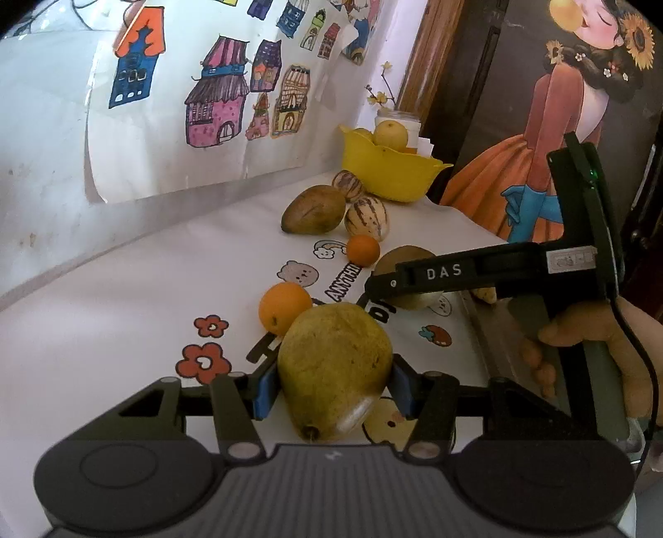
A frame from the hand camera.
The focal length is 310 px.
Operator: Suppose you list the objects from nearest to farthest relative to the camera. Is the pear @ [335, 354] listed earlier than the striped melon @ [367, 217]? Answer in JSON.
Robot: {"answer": "yes"}
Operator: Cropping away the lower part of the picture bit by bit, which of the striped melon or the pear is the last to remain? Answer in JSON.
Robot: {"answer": "the striped melon"}
